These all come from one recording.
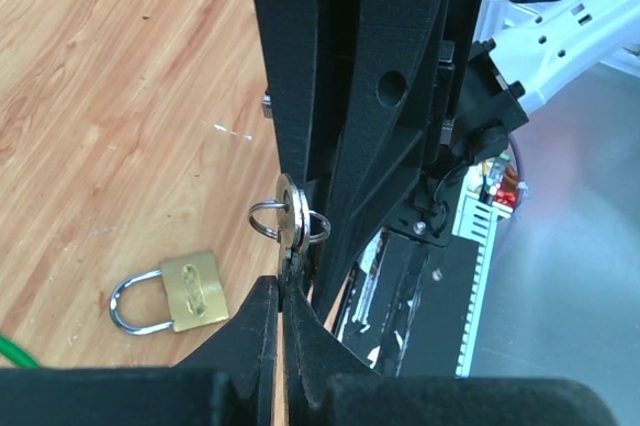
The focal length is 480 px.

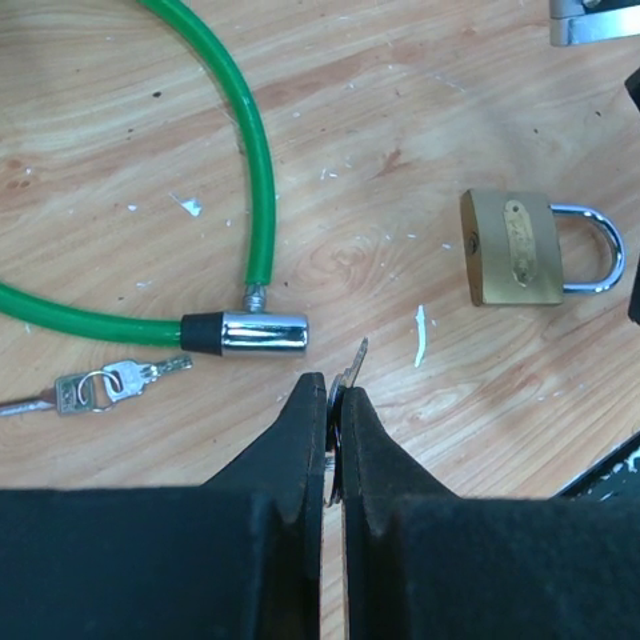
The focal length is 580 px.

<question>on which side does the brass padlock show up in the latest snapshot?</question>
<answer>right</answer>
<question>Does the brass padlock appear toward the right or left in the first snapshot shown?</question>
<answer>left</answer>
